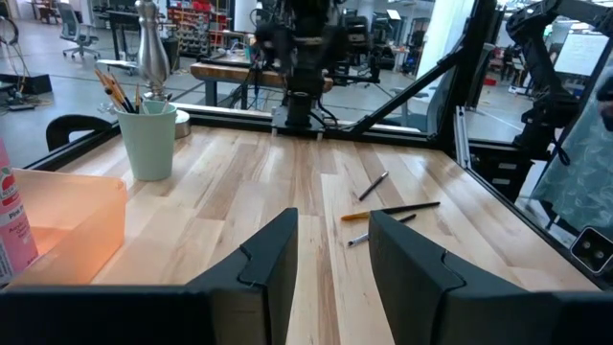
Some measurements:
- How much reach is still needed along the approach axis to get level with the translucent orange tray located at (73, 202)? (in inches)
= 8.5
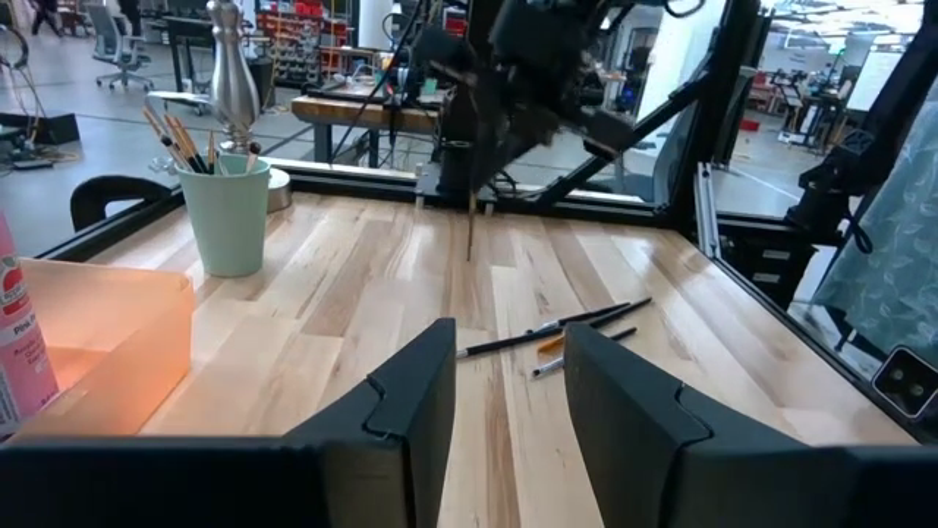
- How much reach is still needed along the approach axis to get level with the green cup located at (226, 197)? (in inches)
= 13.1
